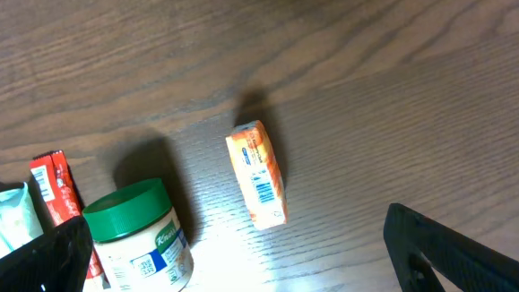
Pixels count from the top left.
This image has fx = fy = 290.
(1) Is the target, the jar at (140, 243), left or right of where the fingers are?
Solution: left
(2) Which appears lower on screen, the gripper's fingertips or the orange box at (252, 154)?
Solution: the gripper's fingertips
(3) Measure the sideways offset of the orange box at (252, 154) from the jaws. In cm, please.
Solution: 1.5 cm right
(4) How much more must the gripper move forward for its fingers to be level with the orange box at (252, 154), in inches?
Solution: 4.3 in
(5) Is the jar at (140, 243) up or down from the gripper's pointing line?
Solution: down
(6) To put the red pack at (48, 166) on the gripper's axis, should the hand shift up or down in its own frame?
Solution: down
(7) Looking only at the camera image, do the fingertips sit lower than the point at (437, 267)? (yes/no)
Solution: no
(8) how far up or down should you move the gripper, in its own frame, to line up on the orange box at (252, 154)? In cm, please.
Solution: 3.0 cm down
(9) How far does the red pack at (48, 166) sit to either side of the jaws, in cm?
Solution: 17.0 cm left
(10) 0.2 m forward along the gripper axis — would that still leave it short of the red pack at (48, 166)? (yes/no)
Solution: no
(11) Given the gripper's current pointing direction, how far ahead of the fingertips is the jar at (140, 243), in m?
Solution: 0.083 m
